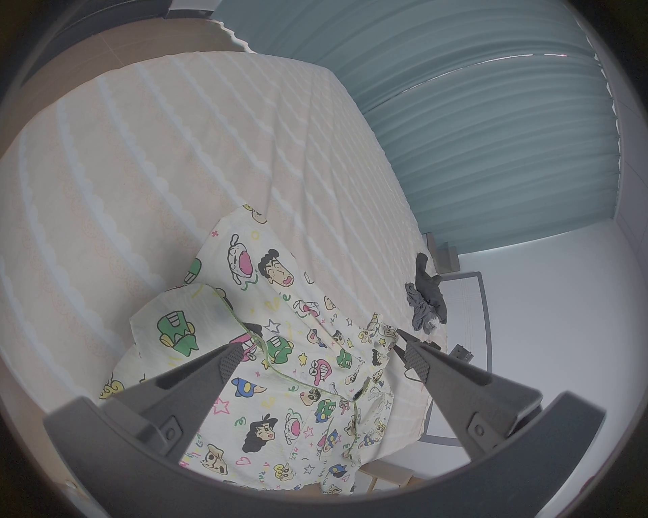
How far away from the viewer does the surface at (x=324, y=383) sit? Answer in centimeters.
28.0 cm
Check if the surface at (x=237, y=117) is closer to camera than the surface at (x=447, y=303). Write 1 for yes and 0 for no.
1
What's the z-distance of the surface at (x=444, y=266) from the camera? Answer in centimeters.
161.2 cm
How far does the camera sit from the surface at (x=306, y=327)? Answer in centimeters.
27.1 cm
